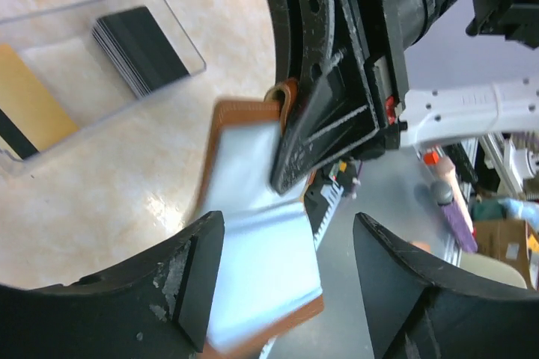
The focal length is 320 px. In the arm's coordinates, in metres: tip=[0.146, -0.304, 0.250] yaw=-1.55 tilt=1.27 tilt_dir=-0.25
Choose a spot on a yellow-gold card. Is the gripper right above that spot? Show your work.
Yellow-gold card: at (12, 97)
Going straight down, the gripper lands at: (129, 250)
Error right in the picture ≈ -0.114 m
Error up in the picture ≈ 0.108 m
Picture right, in the arm's axes = (cos(yaw), sin(yaw)) = (cos(-1.55), sin(-1.55)) = (0.021, -1.000)
Picture up, in the arm's axes = (-sin(yaw), cos(yaw)) = (1.000, 0.021)
Move = error right * picture right + error up * picture up = -0.114 * (0.021, -1.000) + 0.108 * (1.000, 0.021) = (0.106, 0.116) m
New position = tip + move = (0.146, -0.304) + (0.106, 0.116) = (0.252, -0.188) m
Length of the move = sqrt(0.106^2 + 0.116^2) = 0.157 m
Lined up (within 0.02 m)? 0.157 >= 0.02, so no
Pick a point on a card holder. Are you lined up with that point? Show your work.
Card holder: at (259, 239)
Going straight down, the gripper lands at: (129, 250)
Error right in the picture ≈ 0.024 m
Error up in the picture ≈ -0.002 m
Picture right, in the arm's axes = (cos(yaw), sin(yaw)) = (cos(-1.55), sin(-1.55)) = (0.021, -1.000)
Picture up, in the arm's axes = (-sin(yaw), cos(yaw)) = (1.000, 0.021)
Move = error right * picture right + error up * picture up = 0.024 * (0.021, -1.000) + (-0.002) * (1.000, 0.021) = (-0.001, -0.024) m
New position = tip + move = (0.146, -0.304) + (-0.001, -0.024) = (0.145, -0.328) m
Length of the move = sqrt((-0.001)^2 + (-0.024)^2) = 0.024 m
Lined up (within 0.02 m)? 0.024 >= 0.02, so no
